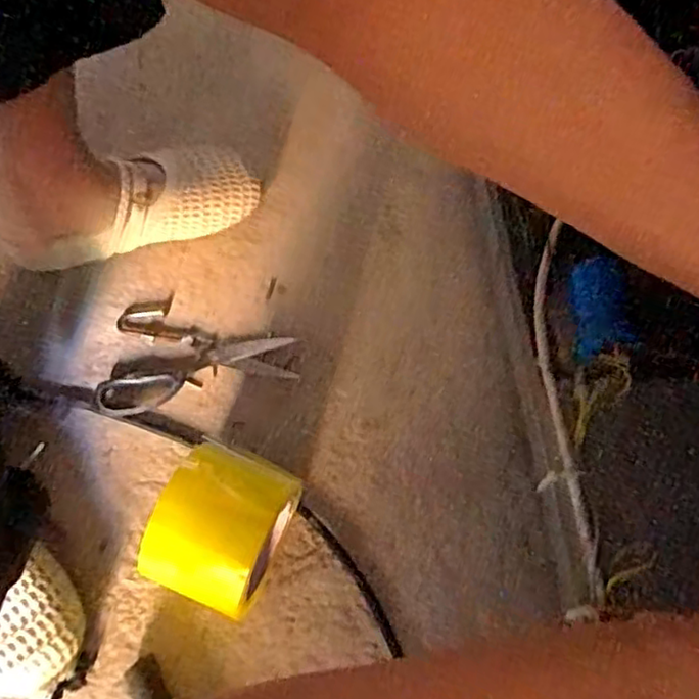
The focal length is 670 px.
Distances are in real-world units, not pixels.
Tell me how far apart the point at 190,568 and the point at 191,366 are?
0.663 ft

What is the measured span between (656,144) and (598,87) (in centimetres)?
2.8

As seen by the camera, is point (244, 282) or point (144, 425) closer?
point (144, 425)

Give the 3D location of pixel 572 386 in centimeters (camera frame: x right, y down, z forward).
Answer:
(16.0, 2.7, 48.3)

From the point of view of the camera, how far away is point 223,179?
0.659 m

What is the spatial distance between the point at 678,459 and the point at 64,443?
1.621 ft

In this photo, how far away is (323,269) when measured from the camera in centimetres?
68.5

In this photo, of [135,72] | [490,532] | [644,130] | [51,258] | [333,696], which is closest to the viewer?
[644,130]

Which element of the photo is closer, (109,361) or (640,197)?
(640,197)

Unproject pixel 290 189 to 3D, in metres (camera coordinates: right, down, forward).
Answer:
(-0.063, -0.171, 0.721)

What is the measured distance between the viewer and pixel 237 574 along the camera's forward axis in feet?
1.555

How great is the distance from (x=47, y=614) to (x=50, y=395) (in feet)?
0.652

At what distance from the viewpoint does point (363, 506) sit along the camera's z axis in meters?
0.578

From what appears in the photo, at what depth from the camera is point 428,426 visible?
2.015ft

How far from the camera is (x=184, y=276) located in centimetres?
66.8

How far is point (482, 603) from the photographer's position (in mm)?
523

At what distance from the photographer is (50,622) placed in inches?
19.47

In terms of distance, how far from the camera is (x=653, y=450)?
17.92 inches

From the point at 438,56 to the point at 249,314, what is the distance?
1.440 feet

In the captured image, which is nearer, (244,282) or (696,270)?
(696,270)

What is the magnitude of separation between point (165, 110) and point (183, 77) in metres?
0.043

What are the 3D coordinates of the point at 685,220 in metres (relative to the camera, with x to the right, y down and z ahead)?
(0.116, -0.045, 0.232)

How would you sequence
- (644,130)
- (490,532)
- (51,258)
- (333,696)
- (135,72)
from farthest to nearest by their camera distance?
(135,72), (51,258), (490,532), (333,696), (644,130)
